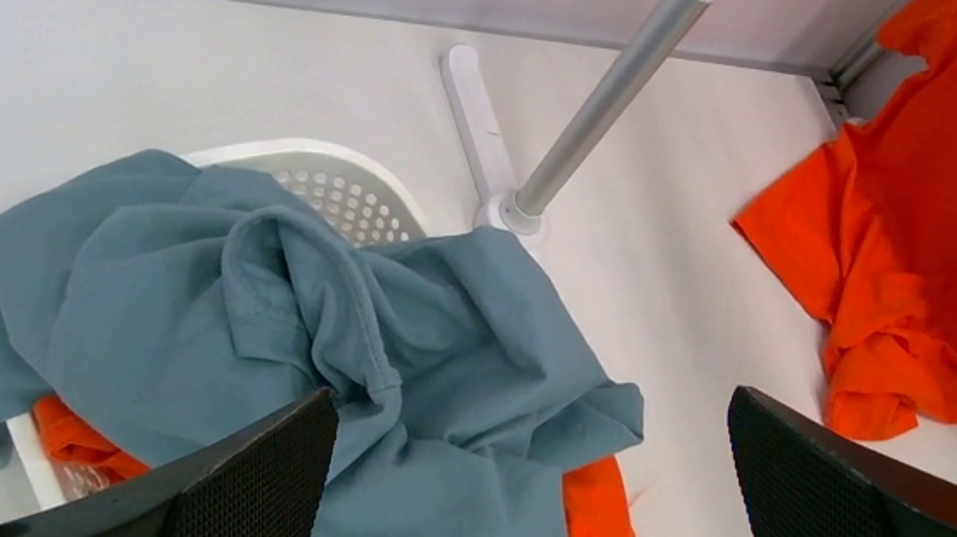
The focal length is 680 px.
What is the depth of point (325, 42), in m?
0.57
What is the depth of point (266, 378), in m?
0.31
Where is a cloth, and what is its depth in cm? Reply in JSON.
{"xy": [162, 293], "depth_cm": 31.1}
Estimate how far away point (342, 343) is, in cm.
30.7
